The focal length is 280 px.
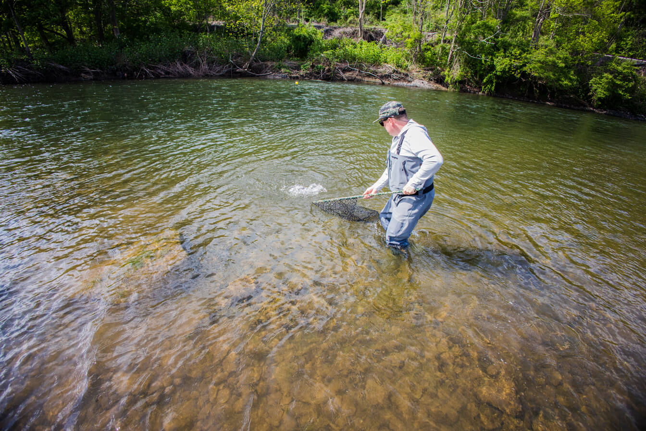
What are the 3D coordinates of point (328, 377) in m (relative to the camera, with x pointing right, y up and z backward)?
(0.05, -1.60, -2.77)

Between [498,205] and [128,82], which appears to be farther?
[128,82]

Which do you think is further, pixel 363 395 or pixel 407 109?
pixel 407 109

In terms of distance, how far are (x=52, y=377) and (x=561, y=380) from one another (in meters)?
5.02

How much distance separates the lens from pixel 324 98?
18.8 meters

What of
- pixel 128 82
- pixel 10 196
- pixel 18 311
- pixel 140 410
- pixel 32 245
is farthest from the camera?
pixel 128 82

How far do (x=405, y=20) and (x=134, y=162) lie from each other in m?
38.2

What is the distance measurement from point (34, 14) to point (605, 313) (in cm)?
3492

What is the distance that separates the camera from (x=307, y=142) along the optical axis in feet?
32.8

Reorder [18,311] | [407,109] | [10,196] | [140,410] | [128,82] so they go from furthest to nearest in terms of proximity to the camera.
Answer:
1. [128,82]
2. [407,109]
3. [10,196]
4. [18,311]
5. [140,410]

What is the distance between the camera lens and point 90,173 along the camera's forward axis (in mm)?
6918

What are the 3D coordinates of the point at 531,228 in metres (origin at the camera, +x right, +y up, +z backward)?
(4.16, -0.26, -5.59)

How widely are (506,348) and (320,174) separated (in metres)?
5.51

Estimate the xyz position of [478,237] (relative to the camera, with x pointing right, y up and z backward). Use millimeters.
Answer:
(2879, -405, -5203)

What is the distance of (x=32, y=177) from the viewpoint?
6.59 m

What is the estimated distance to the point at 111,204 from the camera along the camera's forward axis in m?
5.69

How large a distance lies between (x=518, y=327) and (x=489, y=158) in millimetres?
7685

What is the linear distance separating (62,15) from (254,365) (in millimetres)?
34981

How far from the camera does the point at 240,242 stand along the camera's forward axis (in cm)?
477

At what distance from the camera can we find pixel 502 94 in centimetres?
2717

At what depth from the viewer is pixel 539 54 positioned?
78.6 feet

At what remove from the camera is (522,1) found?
30.6 meters

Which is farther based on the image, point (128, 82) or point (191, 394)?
point (128, 82)
